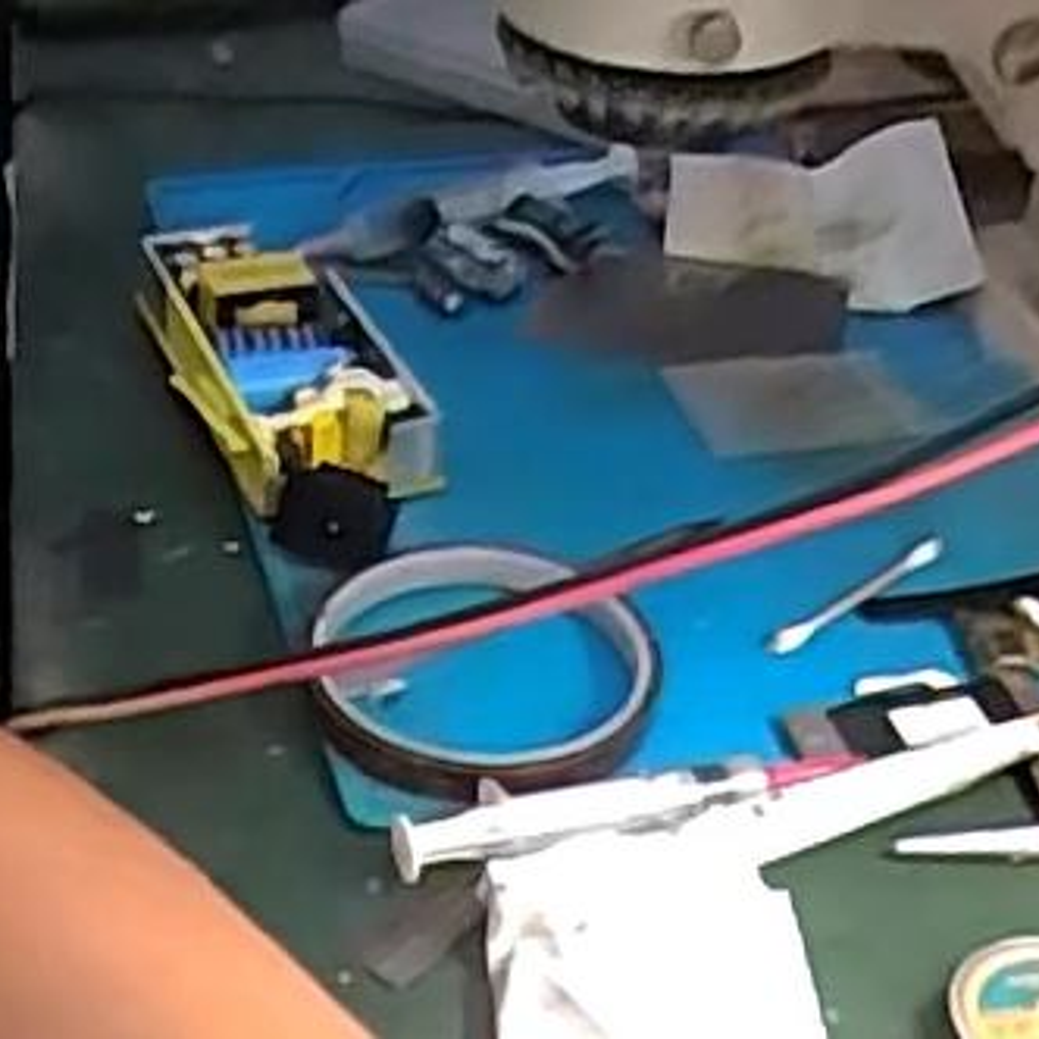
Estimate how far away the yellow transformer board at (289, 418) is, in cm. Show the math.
Opposite edges: (149, 232), (378, 560)
True size ≈ 11.9 cm
Size in pixels = √((378 - 149)² + (560 - 232)²) = 400 px
Focal length ≈ 1880 px
Distance = focal length × true size / size in pixels = 1880 × 11.9 / 400 = 55.9 cm
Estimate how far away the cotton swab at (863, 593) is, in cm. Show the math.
Opposite edges: (768, 651), (942, 543)
True size ≈ 5.4 cm
Size in pixels = √((942 - 768)² + (651 - 543)²) = 205 px
Distance = focal length × true size / size in pixels = 1880 × 5.4 / 205 = 49.5 cm
